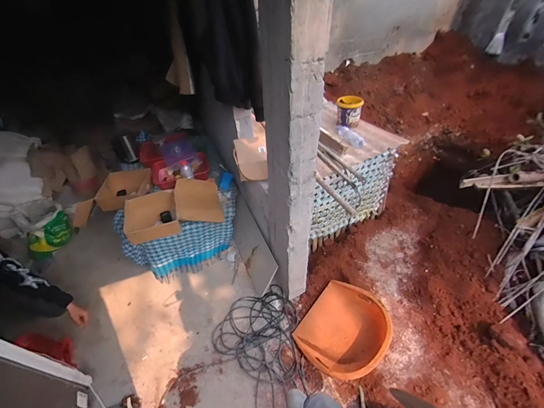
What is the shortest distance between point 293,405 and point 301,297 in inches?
20.59

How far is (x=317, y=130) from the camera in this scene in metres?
0.822

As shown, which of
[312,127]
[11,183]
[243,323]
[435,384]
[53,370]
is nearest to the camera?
[312,127]

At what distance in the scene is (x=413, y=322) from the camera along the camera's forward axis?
1358 mm

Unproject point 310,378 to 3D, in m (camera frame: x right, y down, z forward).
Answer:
(0.180, 0.824, 1.242)

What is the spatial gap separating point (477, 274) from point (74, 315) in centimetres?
214.6

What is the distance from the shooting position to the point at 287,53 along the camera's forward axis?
66.1 cm

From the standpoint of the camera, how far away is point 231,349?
1.355 m

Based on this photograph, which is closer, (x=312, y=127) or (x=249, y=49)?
(x=312, y=127)

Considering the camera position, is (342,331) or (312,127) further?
(342,331)

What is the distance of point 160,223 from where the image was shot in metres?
1.356

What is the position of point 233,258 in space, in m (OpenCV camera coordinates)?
(-0.256, 0.355, 1.726)

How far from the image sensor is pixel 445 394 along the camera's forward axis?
112.8 centimetres

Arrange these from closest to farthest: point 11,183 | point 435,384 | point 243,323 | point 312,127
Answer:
point 312,127 < point 435,384 < point 243,323 < point 11,183

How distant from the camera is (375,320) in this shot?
1.272 m

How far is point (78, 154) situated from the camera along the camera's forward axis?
6.411ft

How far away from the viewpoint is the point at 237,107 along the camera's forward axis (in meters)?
1.296

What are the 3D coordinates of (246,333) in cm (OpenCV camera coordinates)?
(-13.4, 68.8, 140.0)

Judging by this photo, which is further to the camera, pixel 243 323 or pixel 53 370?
pixel 243 323

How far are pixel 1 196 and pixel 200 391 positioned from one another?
1774mm

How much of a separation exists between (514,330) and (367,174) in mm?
1032

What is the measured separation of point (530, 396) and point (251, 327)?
121.5 centimetres

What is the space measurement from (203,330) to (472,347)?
1332 mm
